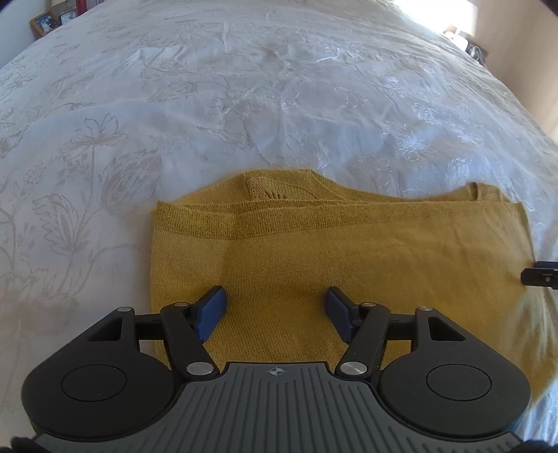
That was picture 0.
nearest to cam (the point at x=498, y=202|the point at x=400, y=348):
the point at x=400, y=348
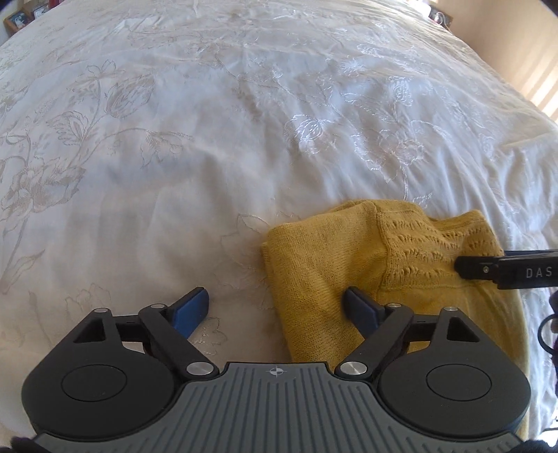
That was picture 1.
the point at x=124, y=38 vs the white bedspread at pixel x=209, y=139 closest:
the white bedspread at pixel x=209, y=139
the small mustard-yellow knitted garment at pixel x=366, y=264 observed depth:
149 mm
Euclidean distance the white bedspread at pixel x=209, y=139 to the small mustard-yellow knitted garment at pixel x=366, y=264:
150 mm
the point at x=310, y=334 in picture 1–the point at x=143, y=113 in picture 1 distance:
220 mm
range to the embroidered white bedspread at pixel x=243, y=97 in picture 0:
244 mm
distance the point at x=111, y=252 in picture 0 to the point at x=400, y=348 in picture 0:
194 mm
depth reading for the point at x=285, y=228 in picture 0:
171 mm
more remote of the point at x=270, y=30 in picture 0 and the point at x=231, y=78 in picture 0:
the point at x=270, y=30 in picture 0
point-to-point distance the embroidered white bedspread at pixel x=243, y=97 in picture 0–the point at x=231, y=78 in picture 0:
49 mm
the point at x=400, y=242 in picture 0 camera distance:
179 mm
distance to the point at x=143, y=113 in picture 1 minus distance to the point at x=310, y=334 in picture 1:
69 mm
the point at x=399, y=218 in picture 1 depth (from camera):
170 mm
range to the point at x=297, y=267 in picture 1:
136 mm
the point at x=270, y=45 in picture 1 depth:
280 mm
